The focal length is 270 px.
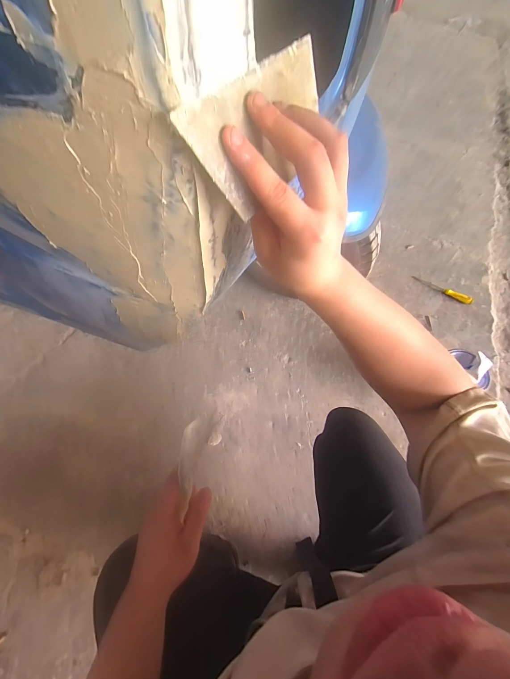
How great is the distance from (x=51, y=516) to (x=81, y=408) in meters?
0.328

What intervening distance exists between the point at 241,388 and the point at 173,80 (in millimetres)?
916

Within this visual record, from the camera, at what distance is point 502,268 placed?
1.247m

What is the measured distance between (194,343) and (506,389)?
119.1 centimetres

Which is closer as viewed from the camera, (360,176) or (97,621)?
(97,621)

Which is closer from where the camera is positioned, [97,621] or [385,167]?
[97,621]

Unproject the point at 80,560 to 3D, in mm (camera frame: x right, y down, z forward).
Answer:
(-517, 652, 797)

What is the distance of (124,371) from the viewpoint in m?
1.019

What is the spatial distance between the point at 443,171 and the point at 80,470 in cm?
225.9

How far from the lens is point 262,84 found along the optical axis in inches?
7.05

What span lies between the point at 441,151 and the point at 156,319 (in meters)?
2.032

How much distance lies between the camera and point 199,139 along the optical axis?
158mm

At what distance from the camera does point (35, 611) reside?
0.745 m

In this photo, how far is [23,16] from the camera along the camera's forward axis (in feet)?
0.394

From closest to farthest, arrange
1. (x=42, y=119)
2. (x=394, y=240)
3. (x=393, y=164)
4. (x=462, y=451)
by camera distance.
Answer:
(x=42, y=119) → (x=462, y=451) → (x=394, y=240) → (x=393, y=164)

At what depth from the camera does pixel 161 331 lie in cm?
43.8

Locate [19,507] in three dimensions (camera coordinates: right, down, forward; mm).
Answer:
(-735, 524, 843)

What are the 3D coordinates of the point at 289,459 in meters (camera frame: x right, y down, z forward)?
(0.115, 0.401, 0.898)

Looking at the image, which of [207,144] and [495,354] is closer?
[207,144]

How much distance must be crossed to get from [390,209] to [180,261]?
1.540 meters

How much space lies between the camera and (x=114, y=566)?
1.315 feet

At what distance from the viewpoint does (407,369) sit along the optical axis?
307 mm

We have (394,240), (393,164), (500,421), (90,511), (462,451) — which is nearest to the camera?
(462,451)
